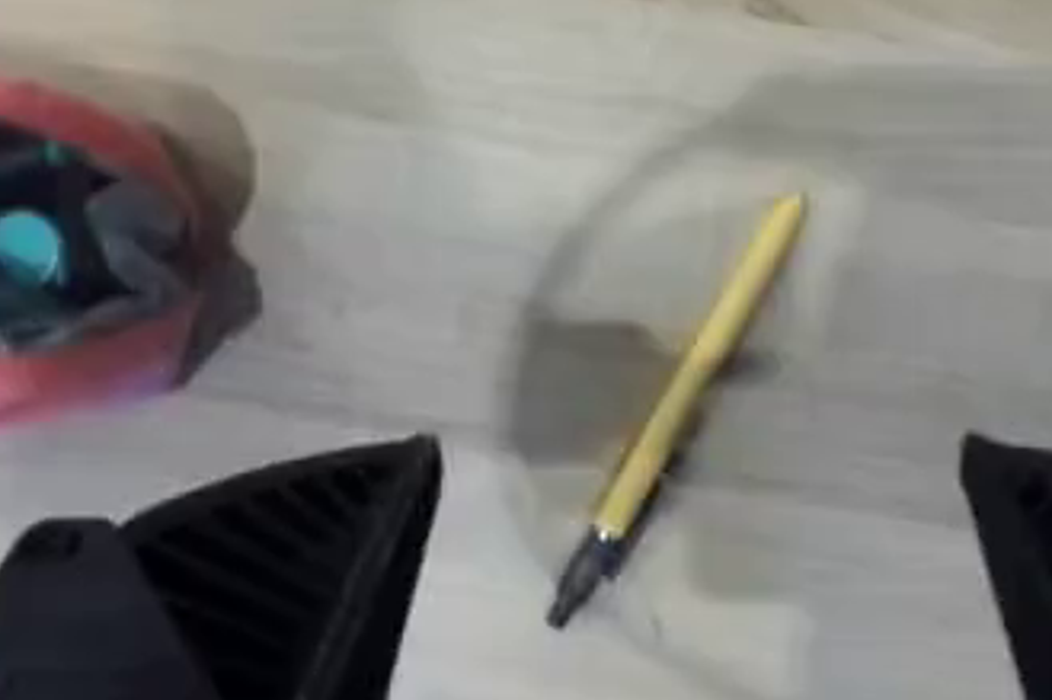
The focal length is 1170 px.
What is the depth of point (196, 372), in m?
0.351
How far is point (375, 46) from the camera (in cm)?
33.7
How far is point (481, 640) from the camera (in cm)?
36.1
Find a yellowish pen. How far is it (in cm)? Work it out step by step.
Pixel: (625, 497)
Endpoints: (557, 627), (792, 195)
Size in pixels = √((792 − 557)² + (627 − 195)²) = 492 px
True size ≈ 14.8 cm
Depth = focal length × true size ÷ size in pixels = 1170 × 14.8 ÷ 492 = 35.2 cm
